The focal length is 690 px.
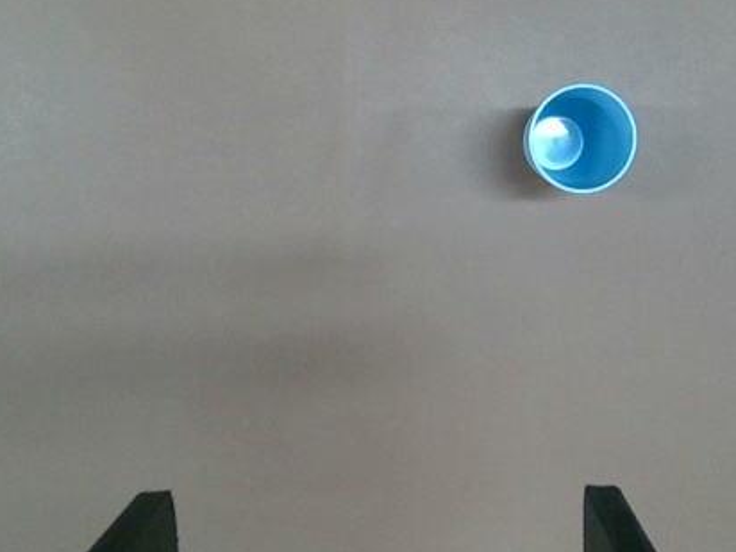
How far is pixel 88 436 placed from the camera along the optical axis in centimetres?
67.2

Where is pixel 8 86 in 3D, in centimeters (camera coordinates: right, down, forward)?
(-31.5, -16.7, 62.5)

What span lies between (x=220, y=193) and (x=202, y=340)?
135 mm

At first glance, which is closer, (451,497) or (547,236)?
(547,236)

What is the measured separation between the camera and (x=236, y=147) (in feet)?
2.020

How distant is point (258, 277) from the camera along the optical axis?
24.94 inches

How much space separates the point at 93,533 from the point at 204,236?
1.008ft

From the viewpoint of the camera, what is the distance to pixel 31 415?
26.53 inches

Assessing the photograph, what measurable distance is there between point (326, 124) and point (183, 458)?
0.338 m

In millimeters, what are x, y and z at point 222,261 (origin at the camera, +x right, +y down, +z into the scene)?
(-129, -13, 634)

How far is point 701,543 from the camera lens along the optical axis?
0.638 meters

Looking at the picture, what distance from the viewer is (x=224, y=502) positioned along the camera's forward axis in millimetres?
673

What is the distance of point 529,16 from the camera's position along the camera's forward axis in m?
0.574

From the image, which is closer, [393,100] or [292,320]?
[393,100]

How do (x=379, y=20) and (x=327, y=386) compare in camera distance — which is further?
(x=327, y=386)

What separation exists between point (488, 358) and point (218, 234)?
0.876 feet

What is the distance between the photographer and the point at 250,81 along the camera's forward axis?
23.81 inches

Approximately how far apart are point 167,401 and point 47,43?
0.334m

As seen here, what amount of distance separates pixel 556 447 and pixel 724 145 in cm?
31.1

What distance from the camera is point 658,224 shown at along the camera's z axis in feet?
1.947

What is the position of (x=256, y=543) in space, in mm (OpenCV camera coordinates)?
(-105, 254, 677)
